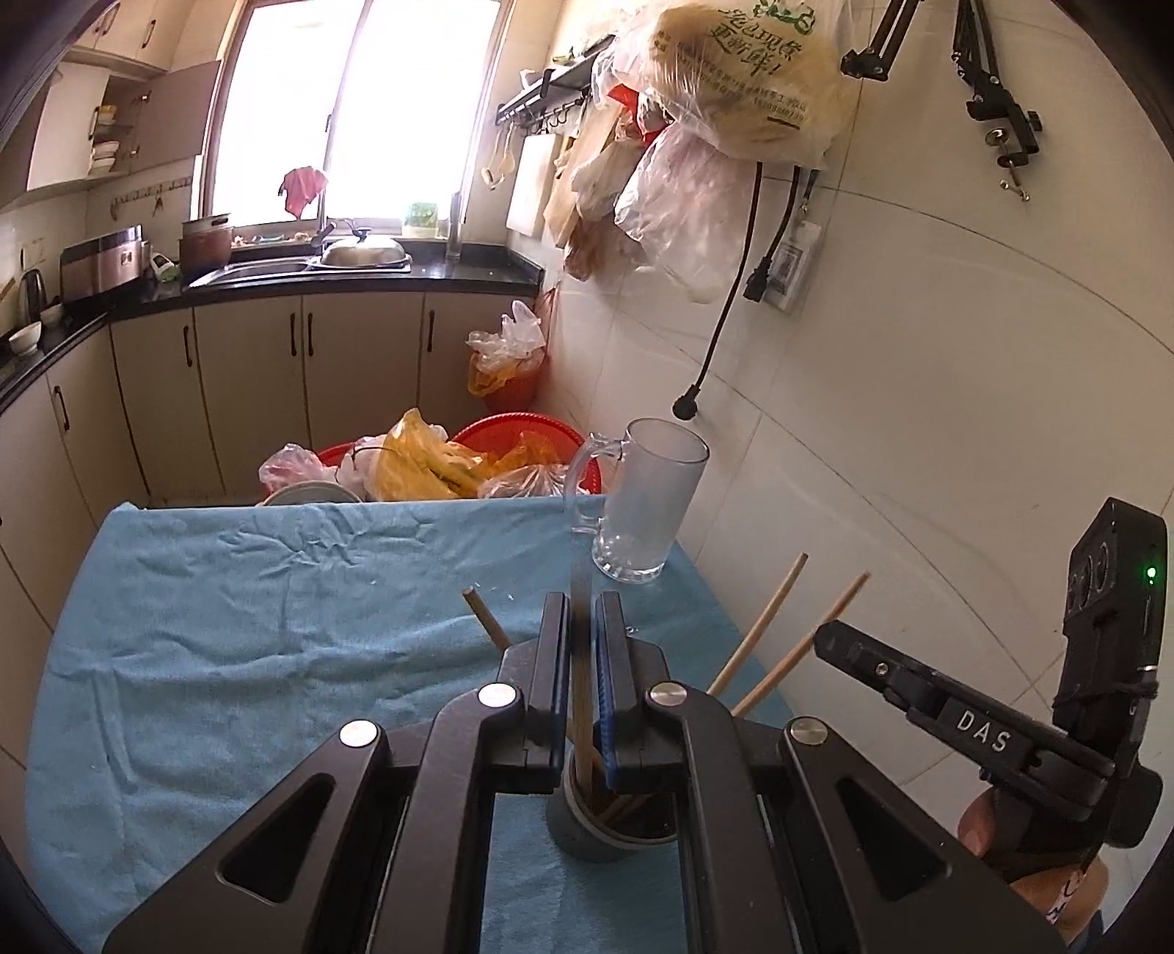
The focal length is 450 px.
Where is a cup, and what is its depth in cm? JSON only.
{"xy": [662, 459], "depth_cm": 38.6}
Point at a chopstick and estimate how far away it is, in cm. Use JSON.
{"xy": [764, 621], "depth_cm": 21.5}
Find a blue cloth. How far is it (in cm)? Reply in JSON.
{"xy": [218, 641], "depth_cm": 27.1}
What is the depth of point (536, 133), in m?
1.199
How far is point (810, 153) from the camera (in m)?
0.337
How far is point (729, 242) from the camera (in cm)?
51.3
